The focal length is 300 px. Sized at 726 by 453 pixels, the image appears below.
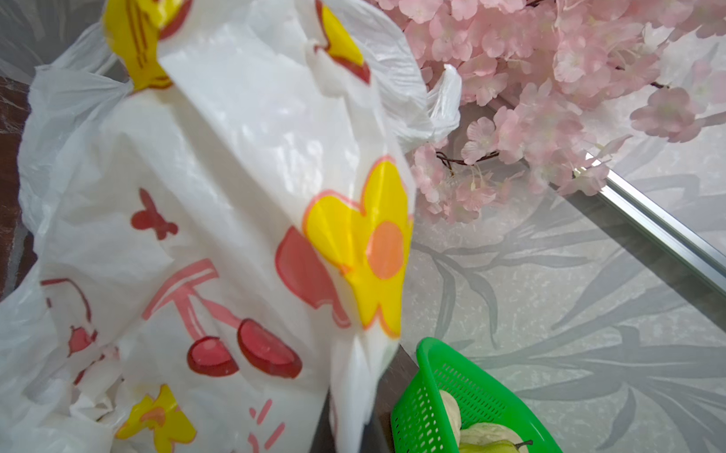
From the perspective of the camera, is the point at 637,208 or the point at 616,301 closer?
the point at 637,208

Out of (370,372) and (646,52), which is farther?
(646,52)

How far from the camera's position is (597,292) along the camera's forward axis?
469mm

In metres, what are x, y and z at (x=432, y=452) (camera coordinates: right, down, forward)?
(0.063, 0.195, 0.286)

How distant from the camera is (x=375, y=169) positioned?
7.6 centimetres

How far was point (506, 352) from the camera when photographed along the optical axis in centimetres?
51.3

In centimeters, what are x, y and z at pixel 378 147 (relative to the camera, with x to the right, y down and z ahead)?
(0.4, -1.9, 7.7)

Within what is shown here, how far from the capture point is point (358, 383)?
72mm

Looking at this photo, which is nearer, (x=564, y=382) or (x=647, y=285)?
(x=647, y=285)

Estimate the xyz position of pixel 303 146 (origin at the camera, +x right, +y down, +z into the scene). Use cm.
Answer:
(-1.5, -1.8, 7.2)

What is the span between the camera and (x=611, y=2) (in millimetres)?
277

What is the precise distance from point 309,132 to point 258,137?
12 millimetres

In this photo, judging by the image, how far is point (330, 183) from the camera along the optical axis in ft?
0.235

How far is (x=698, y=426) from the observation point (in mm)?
430

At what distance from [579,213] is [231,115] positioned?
0.544 metres

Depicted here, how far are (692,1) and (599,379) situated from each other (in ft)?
1.449

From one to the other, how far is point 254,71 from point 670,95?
357 millimetres

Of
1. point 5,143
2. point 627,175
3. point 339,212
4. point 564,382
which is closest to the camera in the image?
point 339,212

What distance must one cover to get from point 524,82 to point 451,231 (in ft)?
0.844

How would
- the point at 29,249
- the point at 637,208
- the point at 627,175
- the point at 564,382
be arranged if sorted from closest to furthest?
the point at 29,249 < the point at 637,208 < the point at 627,175 < the point at 564,382

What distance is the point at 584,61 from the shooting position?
0.297 metres

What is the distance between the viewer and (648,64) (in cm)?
29.0

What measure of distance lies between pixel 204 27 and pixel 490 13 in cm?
31.3
